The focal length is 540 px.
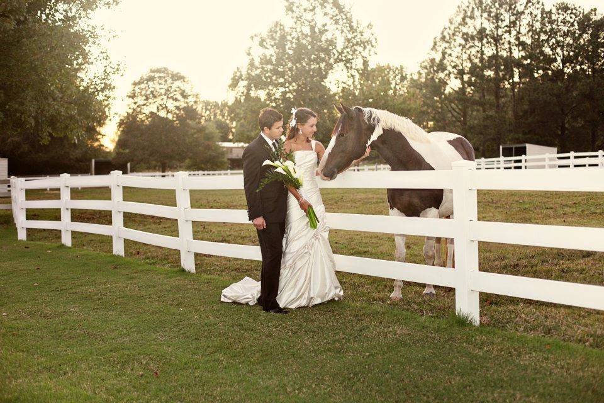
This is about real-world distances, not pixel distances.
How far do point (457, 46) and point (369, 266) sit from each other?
44.3 metres

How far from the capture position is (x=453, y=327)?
4.73 meters

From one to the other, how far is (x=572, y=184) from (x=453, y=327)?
61.2 inches

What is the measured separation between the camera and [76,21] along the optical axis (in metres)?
17.4

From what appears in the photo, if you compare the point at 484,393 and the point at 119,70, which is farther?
the point at 119,70

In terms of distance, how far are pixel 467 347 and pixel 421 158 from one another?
2.50 m

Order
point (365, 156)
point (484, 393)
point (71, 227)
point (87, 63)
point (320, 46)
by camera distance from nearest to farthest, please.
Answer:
point (484, 393) < point (365, 156) < point (71, 227) < point (87, 63) < point (320, 46)

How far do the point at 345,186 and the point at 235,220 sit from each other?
76.0 inches

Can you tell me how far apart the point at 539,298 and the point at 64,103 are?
656 inches

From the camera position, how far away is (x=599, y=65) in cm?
4181

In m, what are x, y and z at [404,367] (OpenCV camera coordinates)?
(0.72, 1.17, 3.85)

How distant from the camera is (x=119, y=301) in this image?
20.4 feet

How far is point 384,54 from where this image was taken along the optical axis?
4109 centimetres

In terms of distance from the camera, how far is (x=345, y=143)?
5.58 m

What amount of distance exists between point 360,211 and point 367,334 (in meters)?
10.9

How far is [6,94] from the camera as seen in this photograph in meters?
16.3

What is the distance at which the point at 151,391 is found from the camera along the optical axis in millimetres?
3670

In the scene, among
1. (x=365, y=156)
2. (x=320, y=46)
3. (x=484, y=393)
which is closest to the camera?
(x=484, y=393)

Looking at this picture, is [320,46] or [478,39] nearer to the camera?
[320,46]

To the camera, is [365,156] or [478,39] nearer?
[365,156]

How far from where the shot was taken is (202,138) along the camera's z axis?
178ft

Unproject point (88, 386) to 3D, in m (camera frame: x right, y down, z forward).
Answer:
(-1.48, 1.29, 3.78)

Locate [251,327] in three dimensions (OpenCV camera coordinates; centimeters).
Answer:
(-47, 116, 503)
